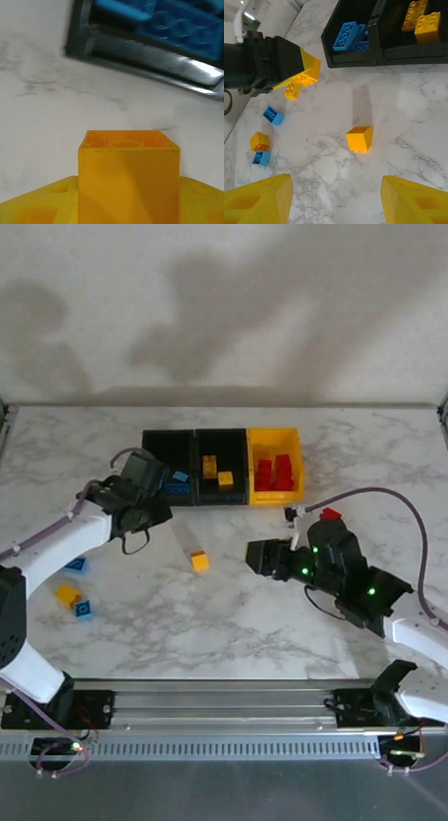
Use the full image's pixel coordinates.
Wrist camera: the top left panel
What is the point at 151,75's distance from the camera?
0.550 feet

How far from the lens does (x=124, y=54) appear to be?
159mm

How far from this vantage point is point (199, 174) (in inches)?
8.07

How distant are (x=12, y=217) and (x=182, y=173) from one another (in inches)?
6.35

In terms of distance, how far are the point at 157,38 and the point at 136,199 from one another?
127 millimetres

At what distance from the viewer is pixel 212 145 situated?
20.8 cm

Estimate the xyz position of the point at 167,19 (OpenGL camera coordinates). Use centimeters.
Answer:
(3.9, 6.6, -17.7)

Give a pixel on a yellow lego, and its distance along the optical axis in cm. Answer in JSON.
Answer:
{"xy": [128, 178], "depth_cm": 7.4}

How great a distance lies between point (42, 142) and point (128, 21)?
0.336ft

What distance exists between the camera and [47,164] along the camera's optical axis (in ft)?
0.601

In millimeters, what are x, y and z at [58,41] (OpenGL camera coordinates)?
(-39, 52, -187)

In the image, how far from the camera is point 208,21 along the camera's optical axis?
181 mm

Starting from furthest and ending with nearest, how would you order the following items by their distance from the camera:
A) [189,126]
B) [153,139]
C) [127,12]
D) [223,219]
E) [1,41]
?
[189,126], [1,41], [127,12], [153,139], [223,219]

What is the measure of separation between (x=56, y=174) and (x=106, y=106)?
61 mm

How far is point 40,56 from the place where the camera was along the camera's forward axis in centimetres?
18.4

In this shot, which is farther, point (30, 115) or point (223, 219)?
point (30, 115)

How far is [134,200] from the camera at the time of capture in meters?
0.074

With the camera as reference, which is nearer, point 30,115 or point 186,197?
point 186,197
